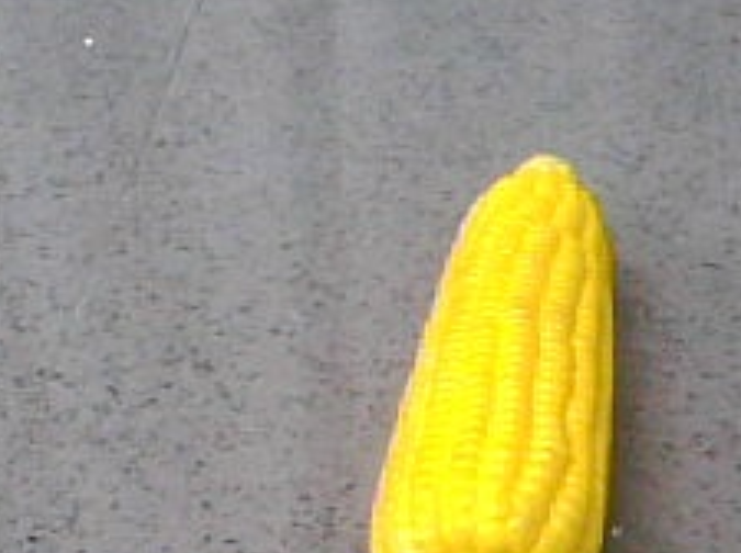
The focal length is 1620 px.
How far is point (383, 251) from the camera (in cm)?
49.3
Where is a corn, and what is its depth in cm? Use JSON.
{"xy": [495, 472], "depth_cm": 34.4}
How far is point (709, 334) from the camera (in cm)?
45.4
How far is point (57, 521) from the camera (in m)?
0.402
